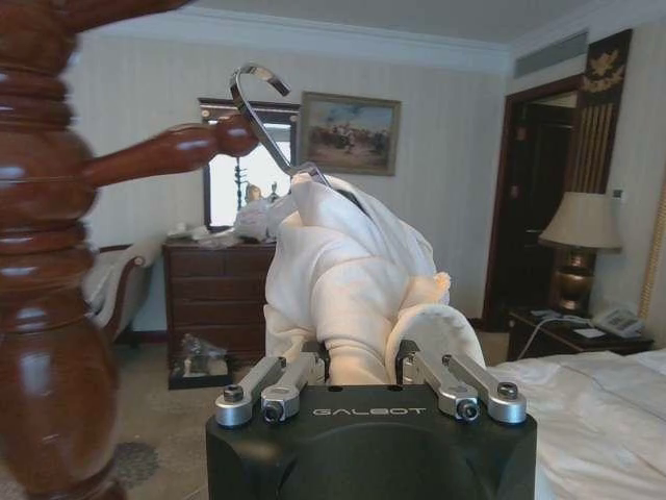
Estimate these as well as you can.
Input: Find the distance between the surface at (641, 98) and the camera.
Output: The depth is 2.25 m.
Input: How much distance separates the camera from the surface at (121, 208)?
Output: It's 2.91 m away.
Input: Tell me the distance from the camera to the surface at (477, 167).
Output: Close to 3.47 m.
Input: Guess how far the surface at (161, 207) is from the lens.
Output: Approximately 2.97 m.
